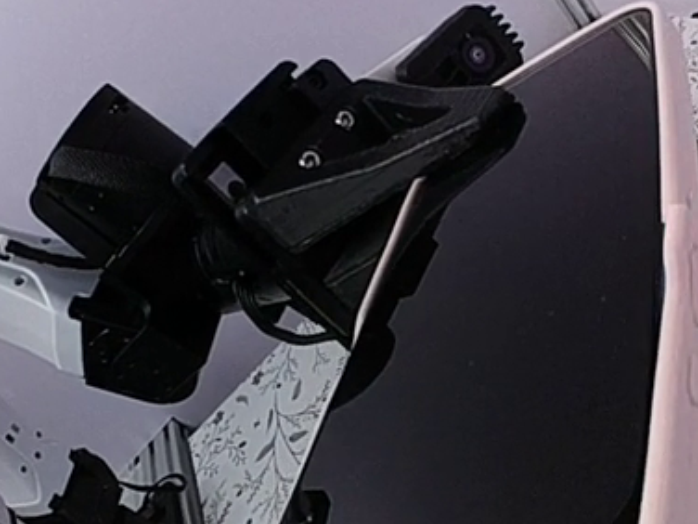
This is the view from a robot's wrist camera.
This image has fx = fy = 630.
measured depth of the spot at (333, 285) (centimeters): 19.9
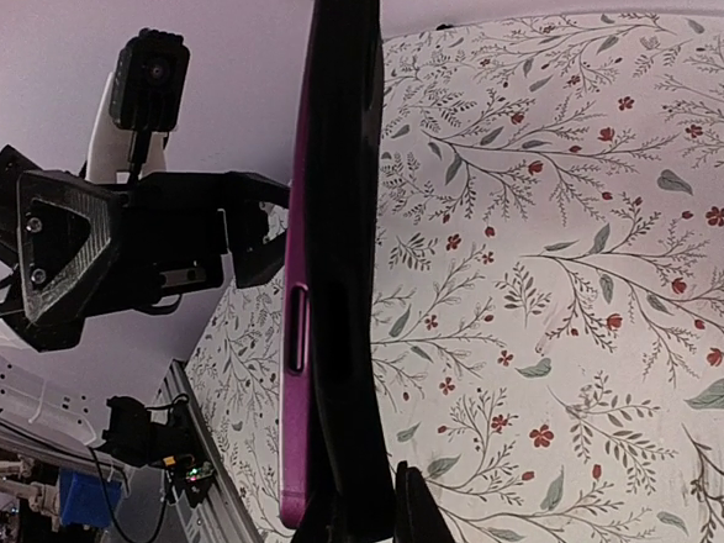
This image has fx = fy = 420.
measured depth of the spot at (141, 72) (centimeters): 17.7
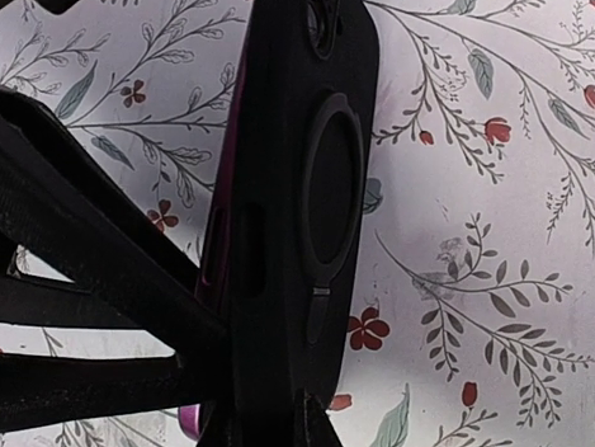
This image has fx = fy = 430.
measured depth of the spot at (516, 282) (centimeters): 15.0
